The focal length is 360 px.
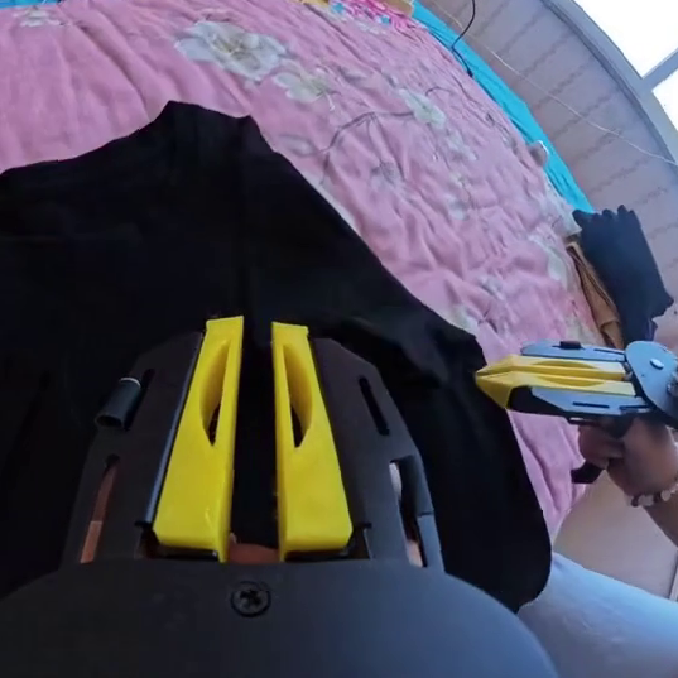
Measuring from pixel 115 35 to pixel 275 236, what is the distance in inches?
11.01

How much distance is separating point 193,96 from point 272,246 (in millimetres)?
163

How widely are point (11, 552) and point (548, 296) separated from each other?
0.63 meters

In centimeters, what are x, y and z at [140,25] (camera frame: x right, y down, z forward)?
(-19.0, -33.3, 24.2)

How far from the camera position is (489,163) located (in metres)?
0.53

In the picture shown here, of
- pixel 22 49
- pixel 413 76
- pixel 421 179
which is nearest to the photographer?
pixel 22 49

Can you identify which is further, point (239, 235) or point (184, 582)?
point (239, 235)

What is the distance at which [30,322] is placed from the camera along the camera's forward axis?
14.8 centimetres

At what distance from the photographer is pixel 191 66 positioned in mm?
255

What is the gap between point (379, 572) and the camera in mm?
54

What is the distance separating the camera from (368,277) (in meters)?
0.28

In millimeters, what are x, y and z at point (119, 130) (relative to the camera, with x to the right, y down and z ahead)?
(-158, -157, 202)

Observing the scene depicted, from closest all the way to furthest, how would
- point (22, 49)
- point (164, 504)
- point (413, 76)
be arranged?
point (164, 504)
point (22, 49)
point (413, 76)

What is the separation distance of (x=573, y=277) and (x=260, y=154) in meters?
0.60

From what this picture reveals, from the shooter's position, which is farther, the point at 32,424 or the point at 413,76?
the point at 413,76

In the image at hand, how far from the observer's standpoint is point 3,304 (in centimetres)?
14.0

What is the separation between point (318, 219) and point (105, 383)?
193 mm

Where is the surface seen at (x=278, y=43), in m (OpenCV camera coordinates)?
(-0.056, -0.359, 0.338)

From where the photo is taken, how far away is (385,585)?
0.05 m

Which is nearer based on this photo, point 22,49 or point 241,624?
point 241,624

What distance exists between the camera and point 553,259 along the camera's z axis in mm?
547

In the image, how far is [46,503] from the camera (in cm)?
13.2

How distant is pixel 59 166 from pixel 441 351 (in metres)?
0.32
